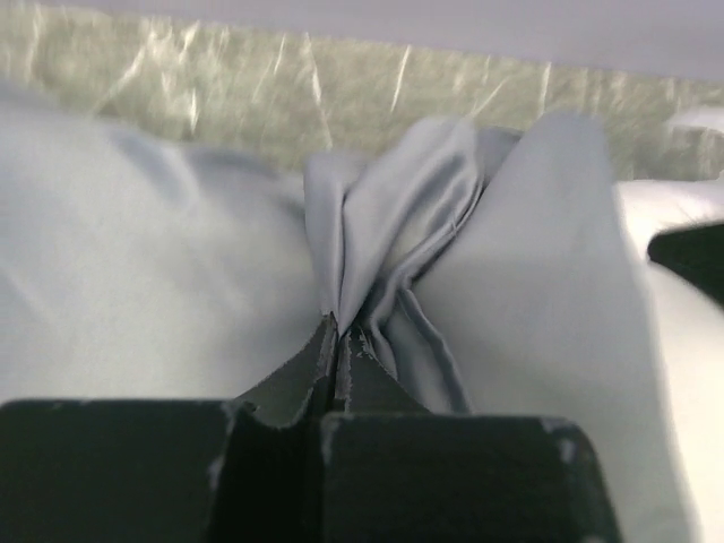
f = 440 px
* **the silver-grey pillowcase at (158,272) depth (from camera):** 25 cm
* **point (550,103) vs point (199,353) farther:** point (550,103)
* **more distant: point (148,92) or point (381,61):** point (381,61)
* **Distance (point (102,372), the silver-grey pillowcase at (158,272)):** 6 cm
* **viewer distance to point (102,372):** 23 cm
